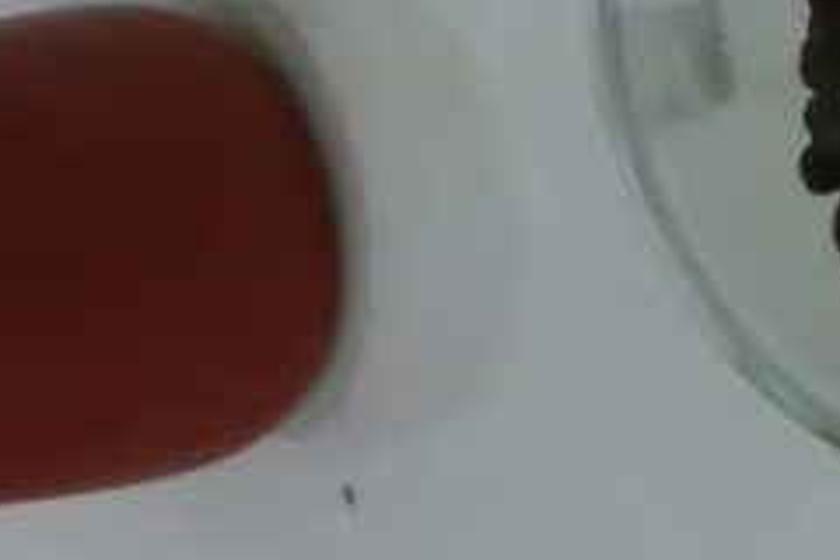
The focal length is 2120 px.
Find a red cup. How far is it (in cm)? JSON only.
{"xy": [47, 232], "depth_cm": 36.6}
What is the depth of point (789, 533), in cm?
31.8
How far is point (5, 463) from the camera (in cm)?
37.4
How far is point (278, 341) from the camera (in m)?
0.399
